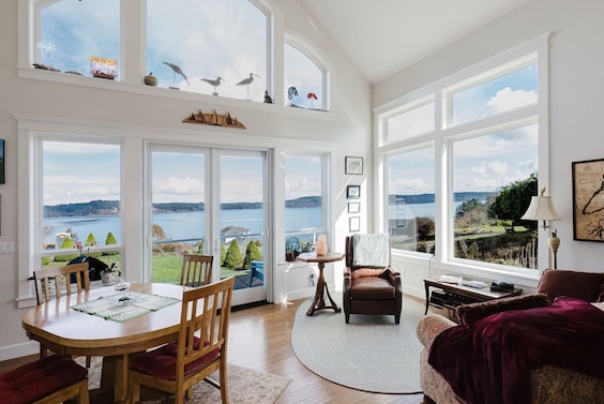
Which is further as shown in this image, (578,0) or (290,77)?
(290,77)

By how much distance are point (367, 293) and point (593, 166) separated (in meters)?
2.52

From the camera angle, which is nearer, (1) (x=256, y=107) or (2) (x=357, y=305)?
(2) (x=357, y=305)

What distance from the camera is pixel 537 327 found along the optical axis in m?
1.54

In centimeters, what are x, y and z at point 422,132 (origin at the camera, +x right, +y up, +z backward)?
(185, 107, -489)

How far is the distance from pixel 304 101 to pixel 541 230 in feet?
11.8

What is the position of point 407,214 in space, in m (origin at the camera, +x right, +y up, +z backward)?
(1.73, -0.21, -5.22)

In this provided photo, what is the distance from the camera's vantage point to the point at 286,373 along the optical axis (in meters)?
2.77

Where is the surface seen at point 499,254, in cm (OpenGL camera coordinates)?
(244, -65, -390)

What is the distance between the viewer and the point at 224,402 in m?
2.17

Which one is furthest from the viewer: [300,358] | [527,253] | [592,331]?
[527,253]

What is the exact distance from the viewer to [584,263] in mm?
3000

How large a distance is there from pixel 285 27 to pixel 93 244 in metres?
3.95

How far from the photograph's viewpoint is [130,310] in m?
2.24

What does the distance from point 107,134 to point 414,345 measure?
401 centimetres

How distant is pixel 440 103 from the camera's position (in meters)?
4.47

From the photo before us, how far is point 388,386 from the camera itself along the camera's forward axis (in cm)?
254

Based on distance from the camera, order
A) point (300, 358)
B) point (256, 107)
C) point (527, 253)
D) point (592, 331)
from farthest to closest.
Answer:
point (256, 107), point (527, 253), point (300, 358), point (592, 331)

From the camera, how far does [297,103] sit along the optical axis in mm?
5039

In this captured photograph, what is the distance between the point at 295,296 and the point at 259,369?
2048 mm

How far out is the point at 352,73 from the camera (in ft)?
18.1

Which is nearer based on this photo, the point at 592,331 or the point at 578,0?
the point at 592,331

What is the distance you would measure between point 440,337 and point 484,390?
0.40 m
